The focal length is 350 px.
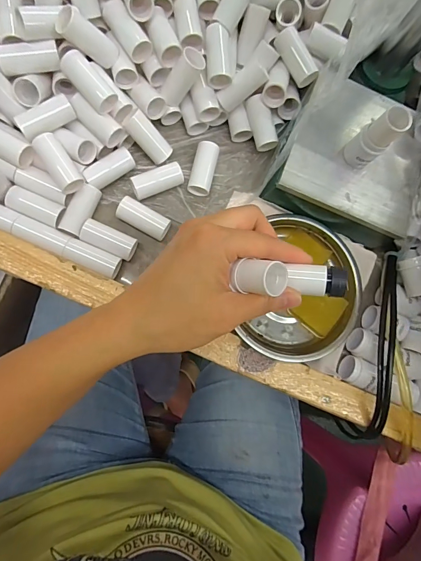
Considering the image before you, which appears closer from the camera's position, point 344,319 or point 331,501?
point 344,319

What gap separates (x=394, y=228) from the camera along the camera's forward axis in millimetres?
312

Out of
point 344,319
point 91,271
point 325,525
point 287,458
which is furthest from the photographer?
point 325,525

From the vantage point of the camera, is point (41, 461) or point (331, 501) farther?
point (331, 501)

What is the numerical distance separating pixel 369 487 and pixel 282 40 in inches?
24.38

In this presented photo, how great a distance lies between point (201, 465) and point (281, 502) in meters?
0.100

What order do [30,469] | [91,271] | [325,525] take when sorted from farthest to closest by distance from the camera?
[325,525] → [30,469] → [91,271]

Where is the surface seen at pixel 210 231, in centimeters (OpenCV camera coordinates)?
(0.0, -2.9, 20.8)

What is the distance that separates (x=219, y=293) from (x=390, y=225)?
190 millimetres

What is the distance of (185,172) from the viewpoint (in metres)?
0.341

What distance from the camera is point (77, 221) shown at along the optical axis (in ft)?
0.999

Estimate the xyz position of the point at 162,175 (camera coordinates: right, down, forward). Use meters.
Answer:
(-0.043, -0.093, 0.316)

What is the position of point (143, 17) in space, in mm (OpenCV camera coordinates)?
(-55, -216, 292)

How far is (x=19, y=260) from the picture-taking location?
0.937 ft

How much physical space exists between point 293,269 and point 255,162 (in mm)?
152

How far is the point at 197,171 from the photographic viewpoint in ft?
1.076

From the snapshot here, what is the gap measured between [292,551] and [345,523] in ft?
0.695

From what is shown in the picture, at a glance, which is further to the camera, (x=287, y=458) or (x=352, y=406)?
(x=287, y=458)

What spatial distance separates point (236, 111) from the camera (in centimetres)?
33.7

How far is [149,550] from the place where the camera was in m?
0.292

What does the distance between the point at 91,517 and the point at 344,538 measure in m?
0.428

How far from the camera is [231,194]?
34.2cm

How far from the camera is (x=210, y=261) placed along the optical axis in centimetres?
20.5
